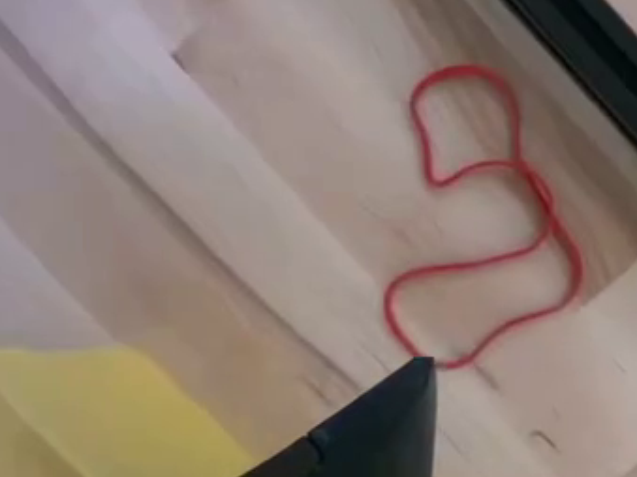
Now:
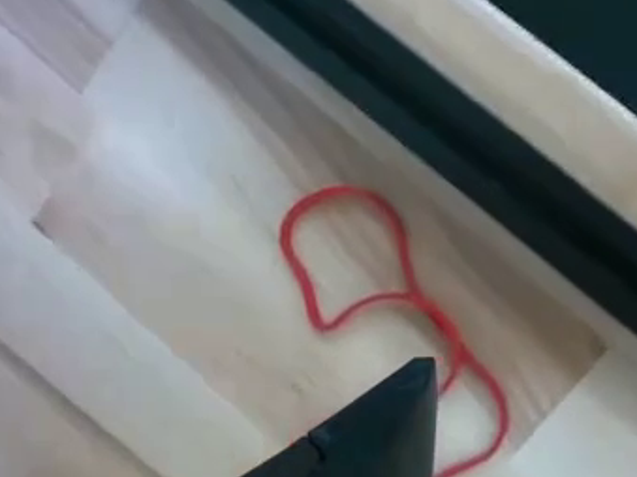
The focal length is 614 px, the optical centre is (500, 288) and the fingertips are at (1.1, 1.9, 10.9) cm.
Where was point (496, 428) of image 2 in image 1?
[568, 286]
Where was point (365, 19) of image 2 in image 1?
out of view
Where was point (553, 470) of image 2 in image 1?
[610, 326]
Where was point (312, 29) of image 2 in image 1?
out of view
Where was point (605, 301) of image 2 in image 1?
out of view
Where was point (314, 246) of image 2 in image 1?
[437, 113]
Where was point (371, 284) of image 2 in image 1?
[482, 151]
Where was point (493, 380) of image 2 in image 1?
[572, 245]
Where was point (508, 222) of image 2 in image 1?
[620, 110]
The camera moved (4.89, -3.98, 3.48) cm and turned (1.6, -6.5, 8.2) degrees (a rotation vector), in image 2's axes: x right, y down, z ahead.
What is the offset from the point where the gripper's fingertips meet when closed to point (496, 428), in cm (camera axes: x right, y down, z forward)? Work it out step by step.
Match in image 1: (568, 286)
Lens distortion: small
Corrected for the turn = (568, 286) rotated by (-1.6, 6.5, -8.2) degrees = (640, 288)
Disparity in x = 640 - 496 = 144 px
Pixels from centre = 640 - 500 = 140 px
Depth = (focal length * move right - pixels from centre * move ahead) / disparity = (614 * 4.89 - 140 * 3.48) / 144 = (3002.46 - 487.2) / 144 = 2515.26 / 144 = 17.5 cm
Right of the camera = (x - centre x) * depth / focal length = (496 - 500) * 17.5 / 614 = -0.1 cm
Down from the camera = (y - centre y) * depth / focal length = (428 - 288) * 17.5 / 614 = 4.0 cm
From the fingertips = (right, down, depth) - fingertips = (-0.1, 4.0, 17.5) - (1.1, 1.9, 10.9) = (-1.2, 2.1, 6.6) cm
Would the fingertips close on that exact spot? no
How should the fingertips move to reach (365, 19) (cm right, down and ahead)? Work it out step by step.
Match in image 1: out of view, so can't triangulate
Depth by eye: about 15.6 cm
Right of the camera = (x - centre x) * depth / focal length = (365 - 500) * 15.6 / 614 = -3.4 cm
Down from the camera = (y - centre y) * depth / focal length = (19 - 288) * 15.6 / 614 = -6.8 cm
From the fingertips = (right, down, depth) - fingertips = (-3.4, -6.8, 15.6) - (1.1, 1.9, 10.9) = (-4.5, -8.7, 4.7) cm
Would the fingertips close on that exact spot? no
